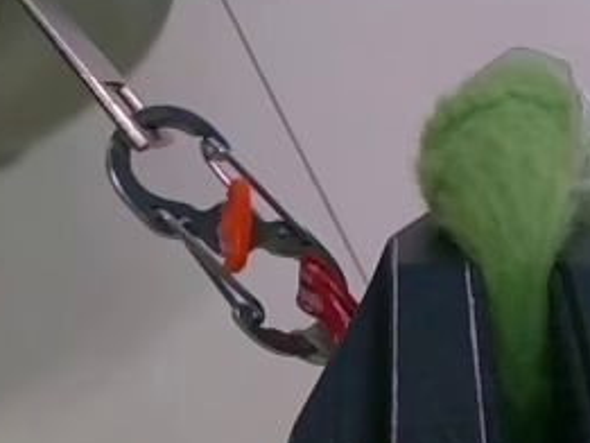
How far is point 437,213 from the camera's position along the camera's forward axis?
8.2cm

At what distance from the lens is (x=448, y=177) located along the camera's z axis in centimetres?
8.3

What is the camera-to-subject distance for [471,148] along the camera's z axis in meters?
0.084

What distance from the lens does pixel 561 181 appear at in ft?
0.268

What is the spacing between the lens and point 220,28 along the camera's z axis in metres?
0.328

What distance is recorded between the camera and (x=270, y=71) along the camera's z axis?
1.106ft

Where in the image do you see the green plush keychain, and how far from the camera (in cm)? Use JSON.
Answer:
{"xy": [518, 175], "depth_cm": 8.1}

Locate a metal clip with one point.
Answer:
[224,231]

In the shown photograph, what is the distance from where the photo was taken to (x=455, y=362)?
6.6 cm
